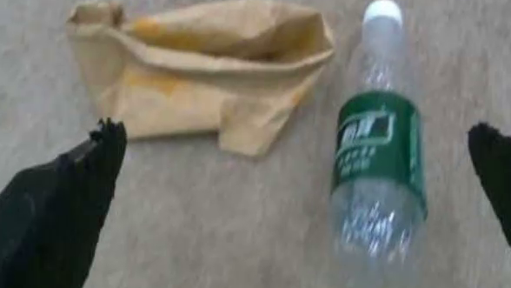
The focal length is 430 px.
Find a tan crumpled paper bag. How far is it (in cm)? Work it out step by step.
Location: (199, 74)
Endpoints: (83, 80), (319, 76)
Size in the image = √((319 - 83)² + (80 - 76)²) = 236 px
Physical size ≈ 17.2 cm
Distance from the camera = focal length × physical size / size in the image = 430 × 17.2 / 236 = 31.3 cm
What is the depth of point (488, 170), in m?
0.115
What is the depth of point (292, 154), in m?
0.326
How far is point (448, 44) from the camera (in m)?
0.381
